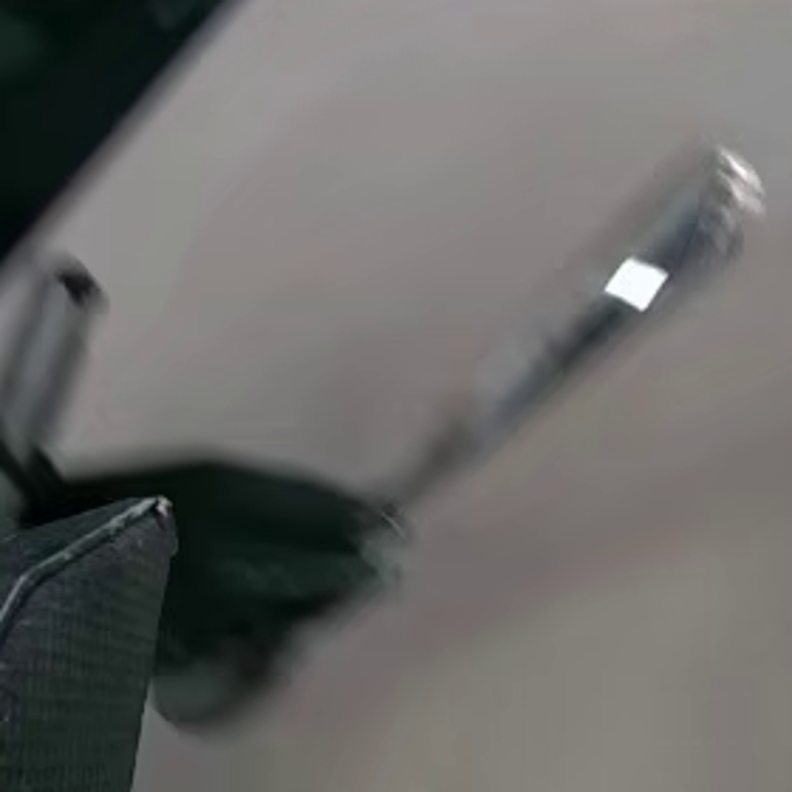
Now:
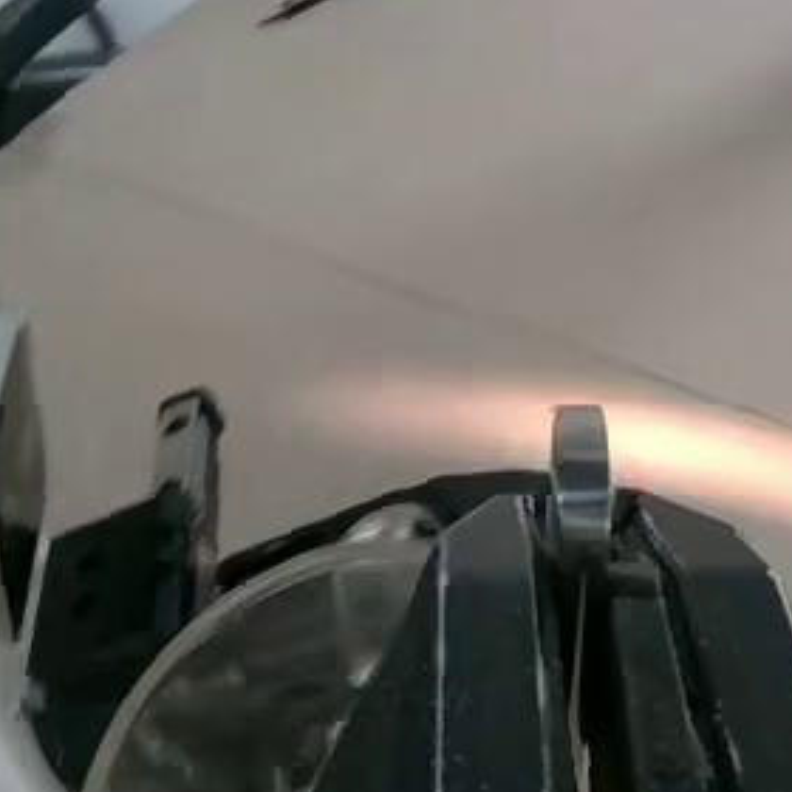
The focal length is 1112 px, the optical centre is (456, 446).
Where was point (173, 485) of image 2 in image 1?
moved
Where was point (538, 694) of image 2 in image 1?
on the gripper
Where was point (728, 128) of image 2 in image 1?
out of view
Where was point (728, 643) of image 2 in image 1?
on the gripper
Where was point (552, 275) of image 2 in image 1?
out of view
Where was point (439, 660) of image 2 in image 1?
on the gripper
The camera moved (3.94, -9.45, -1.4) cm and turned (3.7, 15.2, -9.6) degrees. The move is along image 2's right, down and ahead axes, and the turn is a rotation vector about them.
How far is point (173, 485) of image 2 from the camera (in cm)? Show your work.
In image 1: it moved, so can't triangulate
Depth by eye ≈ 23.2 cm
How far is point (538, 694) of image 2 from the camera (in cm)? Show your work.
In image 1: it moves with the camera, so can't triangulate
Depth by eye ≈ 6.5 cm
